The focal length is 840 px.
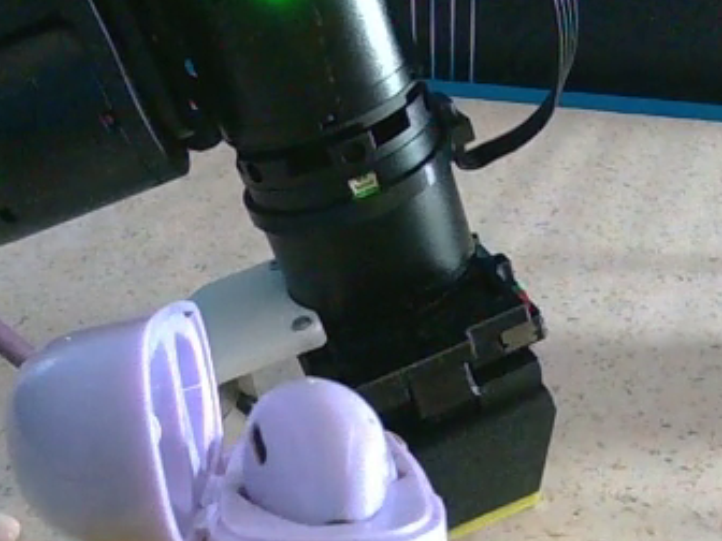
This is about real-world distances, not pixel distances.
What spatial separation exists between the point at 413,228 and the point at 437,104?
0.114 ft

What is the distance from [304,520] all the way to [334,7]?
0.15 m

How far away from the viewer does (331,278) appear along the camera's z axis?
0.23 metres

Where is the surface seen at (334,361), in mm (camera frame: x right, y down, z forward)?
(-7, 25, 224)

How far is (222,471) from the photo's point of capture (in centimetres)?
7.7

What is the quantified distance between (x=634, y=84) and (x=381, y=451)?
0.69 meters

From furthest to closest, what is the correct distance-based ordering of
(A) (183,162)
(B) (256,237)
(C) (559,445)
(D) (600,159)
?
(D) (600,159)
(B) (256,237)
(C) (559,445)
(A) (183,162)

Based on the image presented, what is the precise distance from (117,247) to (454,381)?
340 mm

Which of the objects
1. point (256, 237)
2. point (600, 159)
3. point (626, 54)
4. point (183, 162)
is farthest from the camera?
point (626, 54)

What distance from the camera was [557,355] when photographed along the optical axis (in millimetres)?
390

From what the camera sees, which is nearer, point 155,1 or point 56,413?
point 56,413

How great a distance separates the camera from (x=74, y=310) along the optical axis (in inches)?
17.65

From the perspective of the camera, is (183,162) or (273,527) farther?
(183,162)

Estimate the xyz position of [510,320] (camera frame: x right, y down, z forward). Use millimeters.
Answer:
(39, 13, 220)

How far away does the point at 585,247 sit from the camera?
1.554 feet

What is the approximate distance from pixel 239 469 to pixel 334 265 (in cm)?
15.5

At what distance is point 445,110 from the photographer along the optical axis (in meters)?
0.23

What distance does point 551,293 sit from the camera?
0.44m

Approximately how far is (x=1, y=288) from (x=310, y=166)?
1.073ft

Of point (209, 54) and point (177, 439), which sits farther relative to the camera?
point (209, 54)

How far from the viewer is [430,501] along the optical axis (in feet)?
0.22

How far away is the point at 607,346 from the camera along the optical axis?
15.48 inches

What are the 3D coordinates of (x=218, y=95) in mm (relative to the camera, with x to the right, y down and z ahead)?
(-36, -44, 209)
